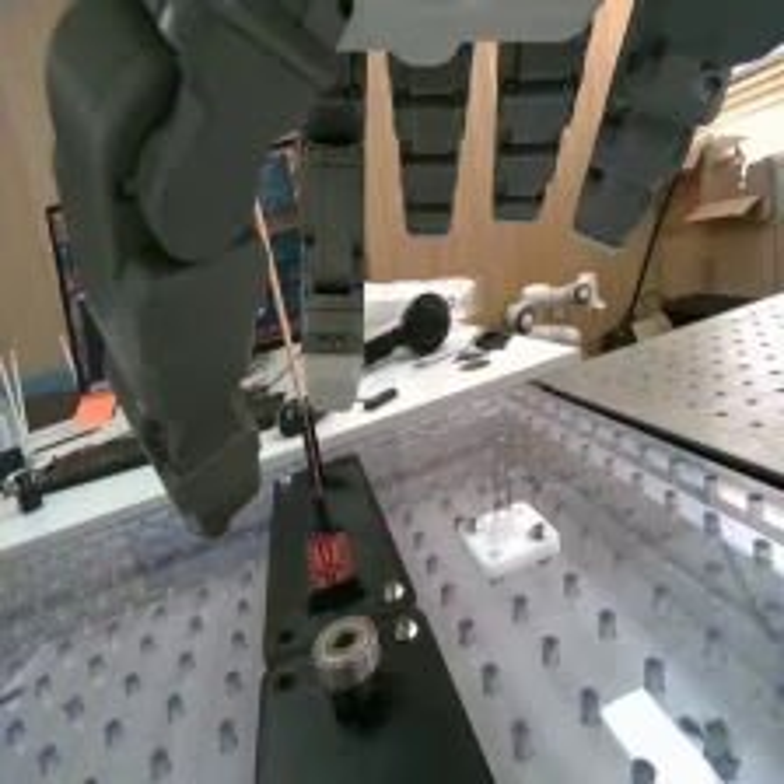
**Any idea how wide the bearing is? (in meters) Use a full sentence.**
The bearing has a width of 0.023 m.

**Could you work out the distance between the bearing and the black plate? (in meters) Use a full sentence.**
The vector from the bearing to the black plate has a length of 0.021 m.

